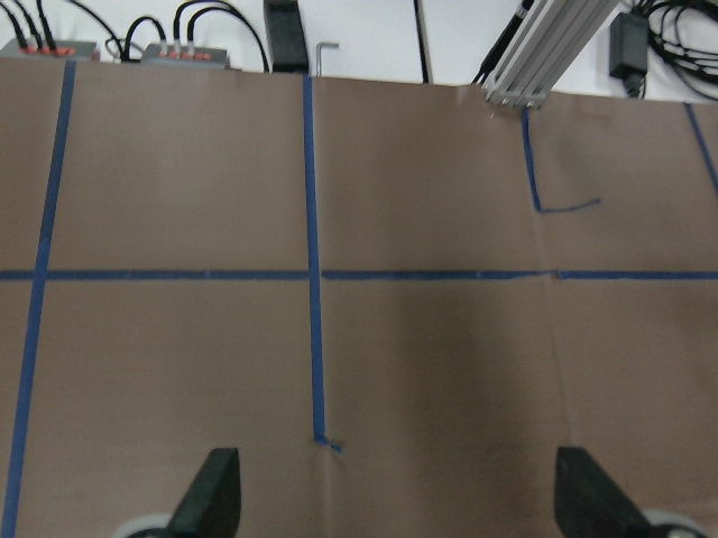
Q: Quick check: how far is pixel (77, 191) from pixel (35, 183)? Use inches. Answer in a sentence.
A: The 3D distance between pixel (77, 191) and pixel (35, 183) comes to 1.5 inches.
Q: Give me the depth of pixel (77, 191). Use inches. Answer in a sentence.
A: From the viewpoint of this photo, pixel (77, 191) is 18.9 inches away.
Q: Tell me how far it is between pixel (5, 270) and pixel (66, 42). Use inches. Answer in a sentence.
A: The distance separating pixel (5, 270) and pixel (66, 42) is roughly 11.2 inches.
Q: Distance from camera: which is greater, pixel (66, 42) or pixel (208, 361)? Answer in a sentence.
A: Measured from the camera, the farther of pixel (66, 42) and pixel (208, 361) is pixel (66, 42).
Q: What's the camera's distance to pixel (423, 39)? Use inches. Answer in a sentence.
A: Pixel (423, 39) is at a depth of 27.9 inches.
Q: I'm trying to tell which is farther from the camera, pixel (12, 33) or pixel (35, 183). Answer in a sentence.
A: Comparing pixel (12, 33) with pixel (35, 183), the object at greater depth is pixel (12, 33).
